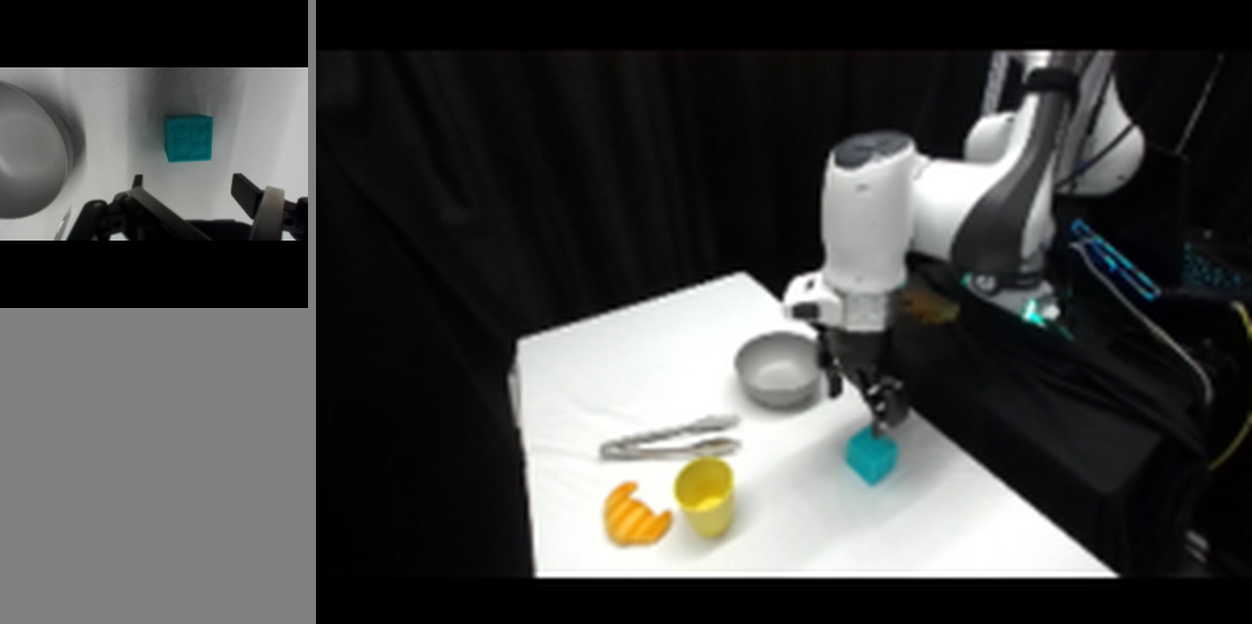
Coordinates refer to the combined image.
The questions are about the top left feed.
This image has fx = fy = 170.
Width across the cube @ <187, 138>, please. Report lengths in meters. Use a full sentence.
A grasp on the cube @ <187, 138> requires a jaw opening of about 0.057 metres.
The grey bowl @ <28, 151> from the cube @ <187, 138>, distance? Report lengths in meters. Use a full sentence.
As the crow flies, the grey bowl @ <28, 151> to the cube @ <187, 138> is 0.238 metres.
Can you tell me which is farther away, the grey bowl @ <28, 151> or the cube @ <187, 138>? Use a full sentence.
When the grey bowl @ <28, 151> and the cube @ <187, 138> are compared by camera distance, the farther is the grey bowl.
